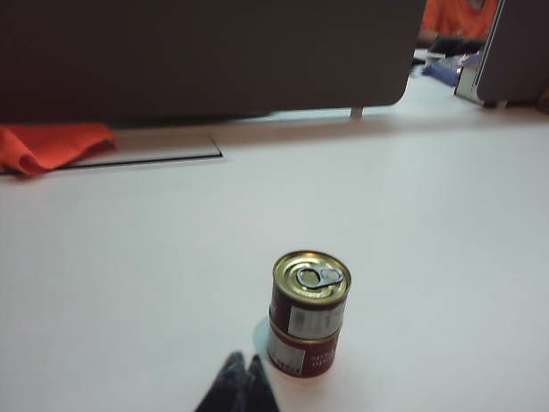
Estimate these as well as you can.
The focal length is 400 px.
Operator: Identify whichever of the spot at <239, 379> and the spot at <131, 285> lies farther from the camera.
Robot: spot at <131, 285>
Operator: Which is at a greater distance from the camera, the spot at <236, 53> or the spot at <43, 189>?
Robot: spot at <236, 53>
Operator: The spot at <102, 128> vs the spot at <146, 306>: is the first one farther from the camera? Reply YES or NO.
Robot: YES
Operator: Could you tell me how far apart the spot at <146, 306> and the spot at <102, 128> really are? Measure in millimeters. Number only.
Robot: 362
